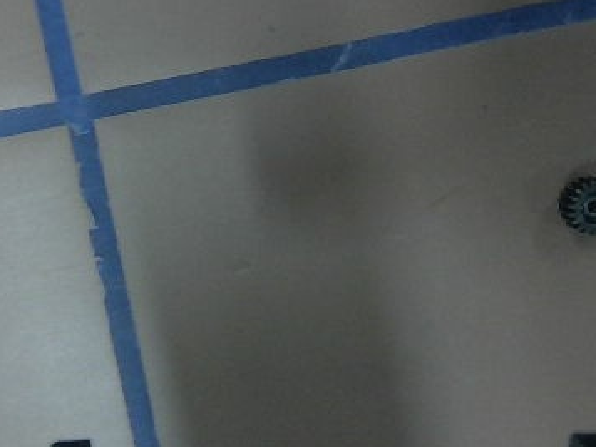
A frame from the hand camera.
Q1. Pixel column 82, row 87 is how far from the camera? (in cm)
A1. I'd say 29.0 cm.

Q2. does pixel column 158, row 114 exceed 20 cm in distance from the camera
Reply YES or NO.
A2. YES.

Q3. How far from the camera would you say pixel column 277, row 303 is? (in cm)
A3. Its depth is about 30.9 cm.

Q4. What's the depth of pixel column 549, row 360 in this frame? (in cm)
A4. Close to 31.8 cm.

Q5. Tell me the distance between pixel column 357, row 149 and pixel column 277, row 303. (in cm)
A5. 6.8 cm

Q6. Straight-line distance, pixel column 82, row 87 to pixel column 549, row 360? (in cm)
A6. Around 21.2 cm, point to point.

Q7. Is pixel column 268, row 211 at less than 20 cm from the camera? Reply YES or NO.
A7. NO.

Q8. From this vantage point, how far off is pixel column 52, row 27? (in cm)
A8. That's 28.5 cm.

